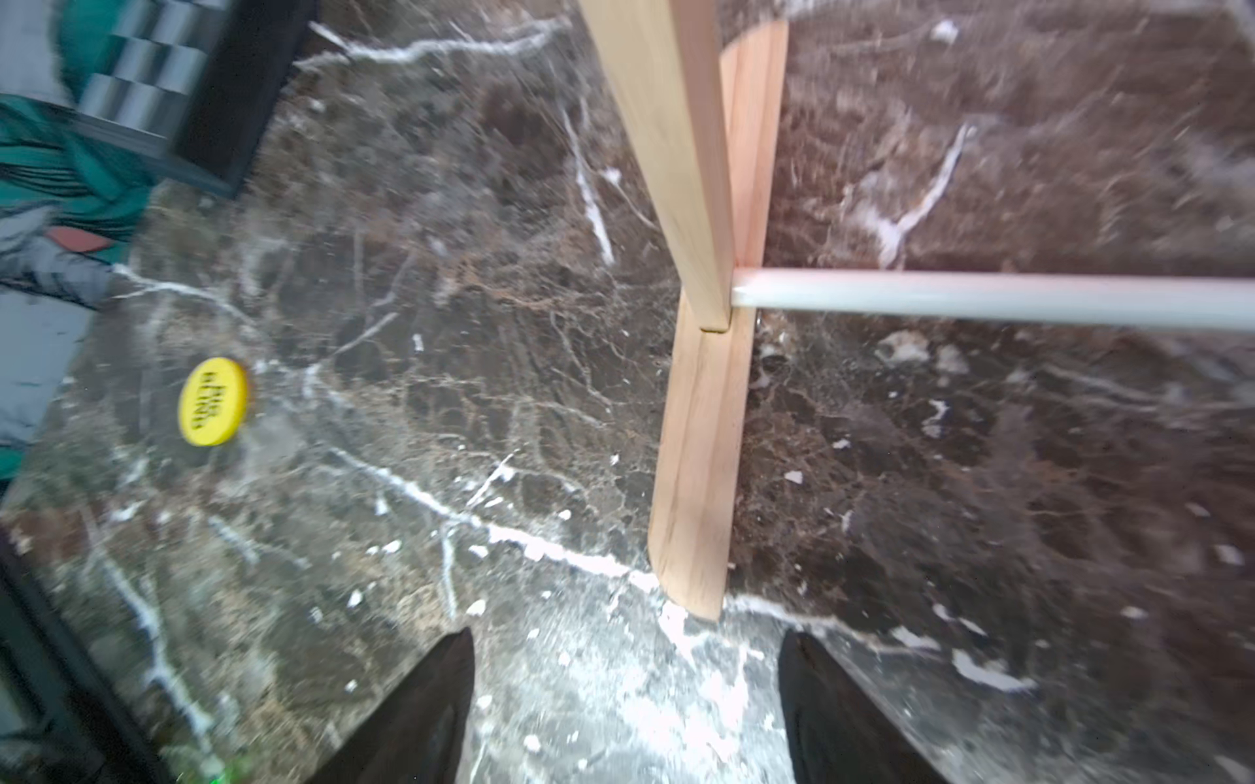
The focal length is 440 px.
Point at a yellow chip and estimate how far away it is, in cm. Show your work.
Position in the image: (210, 400)
Opposite edges: (213, 358), (213, 445)
Span in pixels = 445 - 358 = 87 px
Physical span ≈ 5.0 cm
Distance from the camera = focal length × physical span / span in pixels = 440 × 5.0 / 87 = 25.3 cm
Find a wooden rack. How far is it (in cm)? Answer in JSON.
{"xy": [701, 442], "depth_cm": 16.6}
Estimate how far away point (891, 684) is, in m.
0.147
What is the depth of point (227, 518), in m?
0.249
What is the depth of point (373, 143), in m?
0.262
